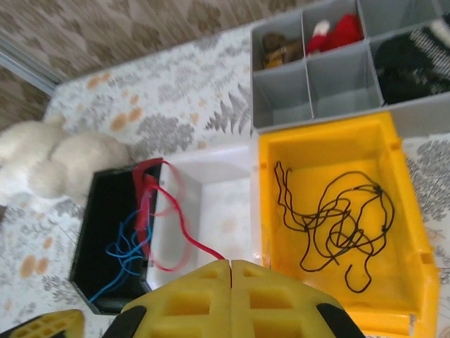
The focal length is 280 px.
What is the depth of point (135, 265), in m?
0.380
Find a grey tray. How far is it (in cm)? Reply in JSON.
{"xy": [328, 86], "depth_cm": 32.4}
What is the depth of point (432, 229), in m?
0.255
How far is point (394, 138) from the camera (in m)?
0.226
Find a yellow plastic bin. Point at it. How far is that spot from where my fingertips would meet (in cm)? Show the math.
Where the fingertips would meet: at (230, 273), depth: about 9.3 cm
Yellow plastic bin: at (324, 230), depth: about 29.2 cm
Forward = object depth - fingertip depth = 29.2 - 9.3 = 19.9 cm
Right of the fingertips: about 10.3 cm
Down from the fingertips: about 3.0 cm
Distance = sqrt(forward^2 + right^2 + down^2) = sqrt(19.9^2 + 10.3^2 + 3.0^2) = 22.6 cm
